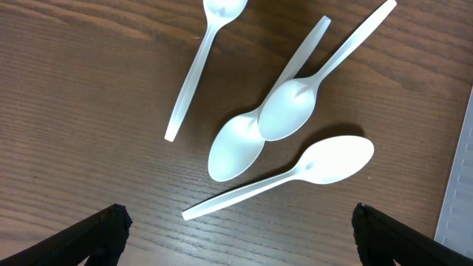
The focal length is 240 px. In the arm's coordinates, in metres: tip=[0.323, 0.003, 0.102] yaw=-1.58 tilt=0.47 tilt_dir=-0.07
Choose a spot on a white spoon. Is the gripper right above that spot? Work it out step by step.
White spoon: pixel (335, 157)
Spot straight below the gripper: (233, 177)
Gap right in the image ≈ 0.084 m
Gap up in the image ≈ 0.017 m
Image right, in the arm's axes = (cos(yaw), sin(yaw)) = (cos(-1.58), sin(-1.58)) = (-0.009, -1.000)
Image up, in the arm's axes = (-sin(yaw), cos(yaw)) = (1.000, -0.009)
Move = gap right × image right + gap up × image up = 0.084 × (-0.009, -1.000) + 0.017 × (1.000, -0.009) = (0.016, -0.084) m
Goal = tip + move = (0.323, 0.003) + (0.016, -0.084) = (0.339, -0.081) m
Distance to move = √(0.016² + (-0.084)²) = 0.086 m
Lined up (within 0.02 m)? 0.086 ≥ 0.02, so no
